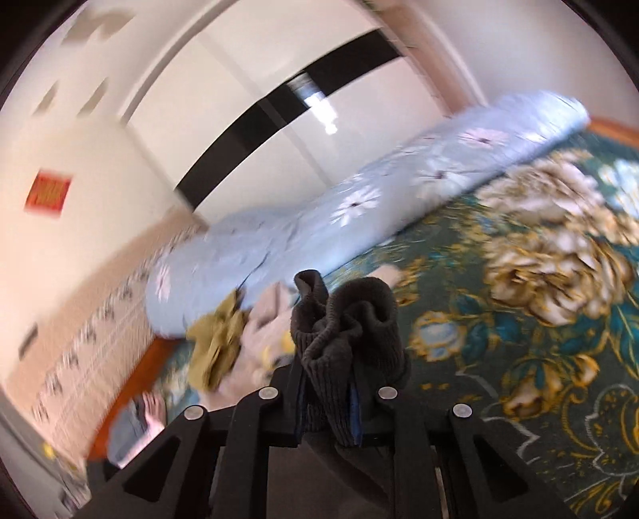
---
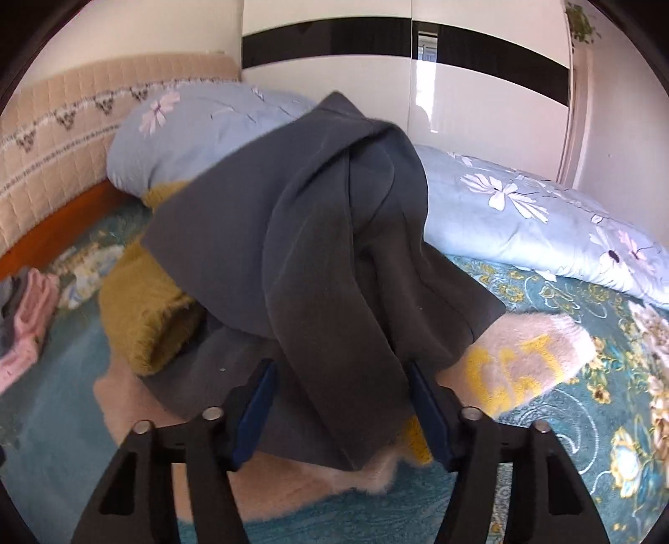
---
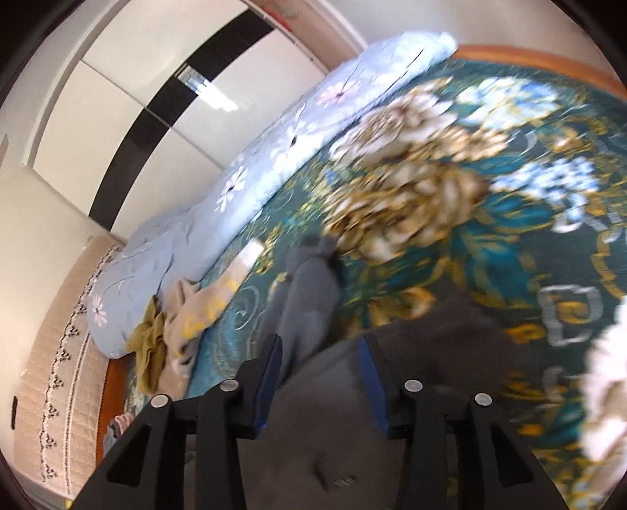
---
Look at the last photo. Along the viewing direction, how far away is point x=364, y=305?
23.8 cm
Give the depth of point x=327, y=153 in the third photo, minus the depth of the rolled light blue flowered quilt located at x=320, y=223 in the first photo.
-33.9 cm
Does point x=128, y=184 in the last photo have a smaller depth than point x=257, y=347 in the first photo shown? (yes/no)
No
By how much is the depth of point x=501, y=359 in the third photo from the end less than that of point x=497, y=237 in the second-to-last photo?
12.3 cm
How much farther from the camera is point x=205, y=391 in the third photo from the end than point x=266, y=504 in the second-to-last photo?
33.1 cm
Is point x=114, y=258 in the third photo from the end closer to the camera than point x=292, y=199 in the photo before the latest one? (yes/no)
No
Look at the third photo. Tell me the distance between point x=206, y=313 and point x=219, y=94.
157.7 cm
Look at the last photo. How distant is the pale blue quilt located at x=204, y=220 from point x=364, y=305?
73.2 cm
